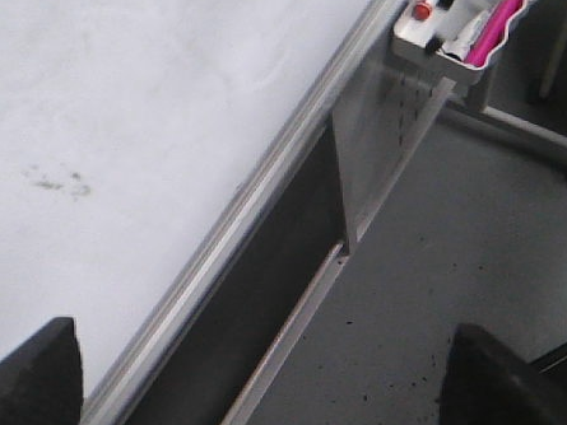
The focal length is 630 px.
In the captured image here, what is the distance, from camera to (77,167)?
0.281 meters

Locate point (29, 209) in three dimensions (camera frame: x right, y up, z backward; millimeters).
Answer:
(-110, 1, -271)

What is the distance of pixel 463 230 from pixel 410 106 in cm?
54.4

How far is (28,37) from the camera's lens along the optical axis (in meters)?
0.256

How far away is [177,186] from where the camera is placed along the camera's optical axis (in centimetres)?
31.6

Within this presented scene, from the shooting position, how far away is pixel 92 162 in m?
0.285

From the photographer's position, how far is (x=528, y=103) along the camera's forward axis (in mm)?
1279

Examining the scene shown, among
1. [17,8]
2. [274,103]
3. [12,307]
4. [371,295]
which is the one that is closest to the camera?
[17,8]

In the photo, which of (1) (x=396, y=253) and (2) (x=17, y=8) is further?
(1) (x=396, y=253)

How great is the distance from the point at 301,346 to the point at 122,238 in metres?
0.888

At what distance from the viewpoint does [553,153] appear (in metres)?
1.215

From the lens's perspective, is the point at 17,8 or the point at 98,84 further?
the point at 98,84

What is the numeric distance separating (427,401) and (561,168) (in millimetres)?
513

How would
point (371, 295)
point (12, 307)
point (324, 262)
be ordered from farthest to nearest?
point (371, 295), point (324, 262), point (12, 307)

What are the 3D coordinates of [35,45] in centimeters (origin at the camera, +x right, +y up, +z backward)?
(-10.4, 7.0, -25.9)

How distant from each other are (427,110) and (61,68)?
0.599 m

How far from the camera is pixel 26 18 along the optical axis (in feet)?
0.834

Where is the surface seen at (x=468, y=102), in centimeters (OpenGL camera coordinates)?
(35.0, 21.0, -120.0)

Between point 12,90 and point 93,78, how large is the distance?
36 mm

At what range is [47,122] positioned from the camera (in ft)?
0.881

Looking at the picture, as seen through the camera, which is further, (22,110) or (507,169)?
(507,169)

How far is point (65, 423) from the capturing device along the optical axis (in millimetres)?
102

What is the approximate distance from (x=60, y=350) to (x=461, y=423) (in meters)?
0.066
